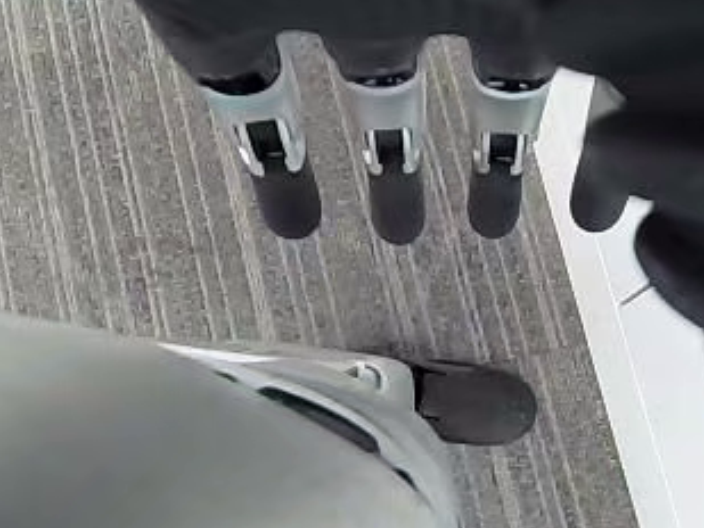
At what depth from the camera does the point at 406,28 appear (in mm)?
75

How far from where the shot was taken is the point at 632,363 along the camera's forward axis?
1.548ft

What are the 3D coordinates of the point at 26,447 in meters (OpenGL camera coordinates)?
(-0.038, -0.022, -0.092)

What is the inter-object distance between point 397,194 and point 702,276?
0.15 meters

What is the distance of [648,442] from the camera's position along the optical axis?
473 millimetres

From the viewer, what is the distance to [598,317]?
51.2 centimetres

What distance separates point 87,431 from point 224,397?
0.089 feet

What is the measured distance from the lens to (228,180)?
59.3 cm

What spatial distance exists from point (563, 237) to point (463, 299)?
0.323ft

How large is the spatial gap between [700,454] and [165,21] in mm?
427

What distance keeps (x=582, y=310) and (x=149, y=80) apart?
39.8cm

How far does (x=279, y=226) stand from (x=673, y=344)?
316 mm

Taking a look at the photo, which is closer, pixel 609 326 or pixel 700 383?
pixel 700 383

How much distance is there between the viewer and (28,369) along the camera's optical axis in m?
0.10

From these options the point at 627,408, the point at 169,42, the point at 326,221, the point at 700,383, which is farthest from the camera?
the point at 326,221

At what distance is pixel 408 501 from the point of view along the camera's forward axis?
16.5 centimetres

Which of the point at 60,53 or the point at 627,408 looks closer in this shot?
the point at 627,408

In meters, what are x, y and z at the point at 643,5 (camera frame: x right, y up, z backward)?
(0.020, 0.018, -0.045)

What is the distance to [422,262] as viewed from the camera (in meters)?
0.57

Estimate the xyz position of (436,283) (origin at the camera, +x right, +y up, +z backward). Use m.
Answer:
(0.069, -0.015, -0.563)

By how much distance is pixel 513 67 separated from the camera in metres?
0.12

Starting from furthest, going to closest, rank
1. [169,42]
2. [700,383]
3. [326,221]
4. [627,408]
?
[326,221], [627,408], [700,383], [169,42]
